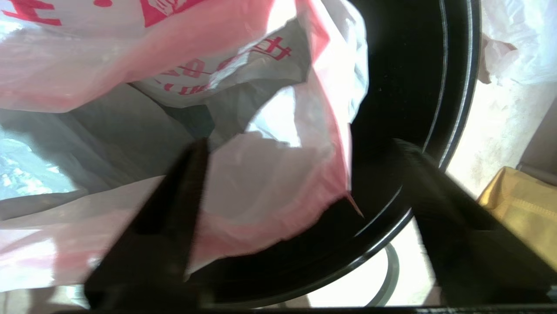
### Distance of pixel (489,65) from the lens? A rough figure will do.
Approximately 448mm.

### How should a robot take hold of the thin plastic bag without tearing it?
It should pinch a gathered part of the rim gently and lift slowly.

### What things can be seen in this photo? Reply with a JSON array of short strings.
["plastic bag with pink markings", "round black container", "dark gripper fingers", "yellowish-brown object", "pale floor", "dark cord"]

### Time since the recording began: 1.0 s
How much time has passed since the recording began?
1.0 s

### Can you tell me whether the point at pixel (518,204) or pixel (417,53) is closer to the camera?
Pixel (417,53).

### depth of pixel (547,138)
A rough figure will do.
Approximately 571mm.

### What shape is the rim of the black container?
The rim is curved, as if part of a circle.

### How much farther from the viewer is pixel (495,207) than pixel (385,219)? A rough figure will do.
Approximately 398mm.

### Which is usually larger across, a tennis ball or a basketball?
A basketball is larger across than a tennis ball.

